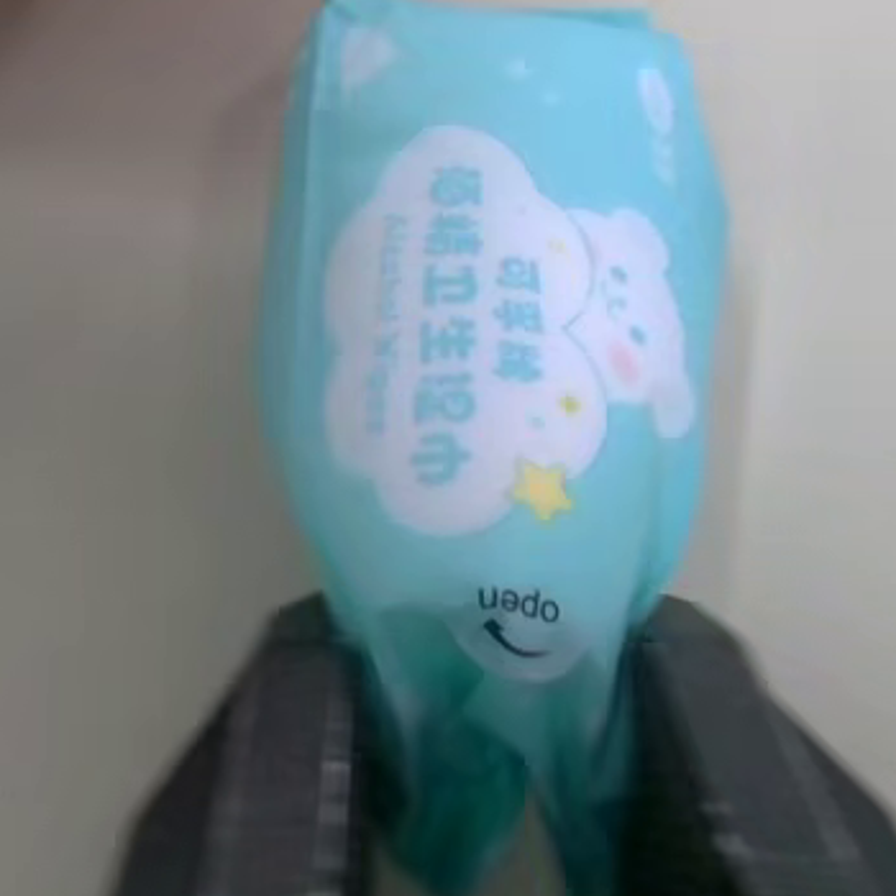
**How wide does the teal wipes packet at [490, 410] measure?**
approximately 3.9 centimetres

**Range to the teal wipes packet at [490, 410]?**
approximately 8.1 centimetres

